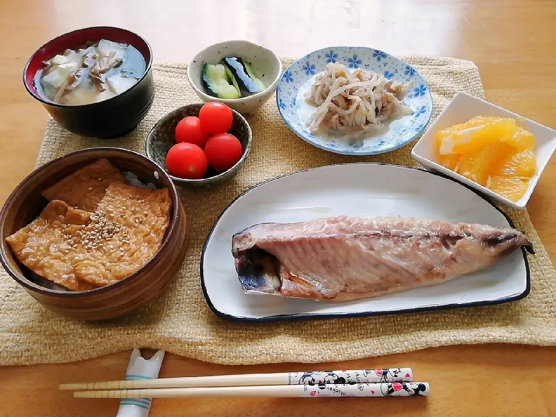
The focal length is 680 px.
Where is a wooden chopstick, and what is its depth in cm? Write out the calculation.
Location: (267, 391)
Edge pixels: (73, 394), (427, 388)
Span in the image = √((427 − 73)² + (394 − 388)²) = 354 px
Real span ≈ 22.2 cm
Distance from the camera = focal length × real span / span in the image = 680 × 22.2 / 354 = 42.6 cm
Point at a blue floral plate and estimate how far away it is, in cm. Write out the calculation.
Location: (369, 63)
Edge pixels: (278, 86), (431, 111)
Span in the image = √((431 − 278)² + (111 − 86)²) = 155 px
Real span ≈ 13.4 cm
Distance from the camera = focal length × real span / span in the image = 680 × 13.4 / 155 = 58.8 cm
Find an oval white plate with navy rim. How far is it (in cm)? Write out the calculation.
Location: (355, 202)
Edge pixels: (205, 244), (522, 251)
Span in the image = √((522 − 205)² + (251 − 244)²) = 317 px
Real span ≈ 23.8 cm
Distance from the camera = focal length × real span / span in the image = 680 × 23.8 / 317 = 51.1 cm
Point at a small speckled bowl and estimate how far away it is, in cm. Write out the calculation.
Location: (168, 140)
Edge pixels: (147, 139), (250, 152)
Span in the image = √((250 − 147)² + (152 − 139)²) = 104 px
Real span ≈ 8.2 cm
Distance from the camera = focal length × real span / span in the image = 680 × 8.2 / 104 = 53.6 cm
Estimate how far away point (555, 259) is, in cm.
49.3
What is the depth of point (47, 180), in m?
0.48
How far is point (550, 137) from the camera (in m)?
0.54
